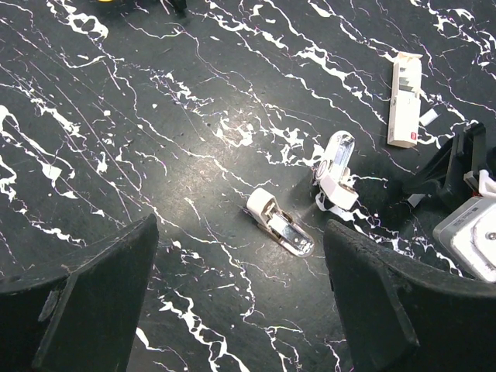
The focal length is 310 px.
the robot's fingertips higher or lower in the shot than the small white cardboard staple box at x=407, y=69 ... lower
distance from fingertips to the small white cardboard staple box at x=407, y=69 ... 33 centimetres
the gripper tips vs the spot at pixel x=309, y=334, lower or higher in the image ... higher
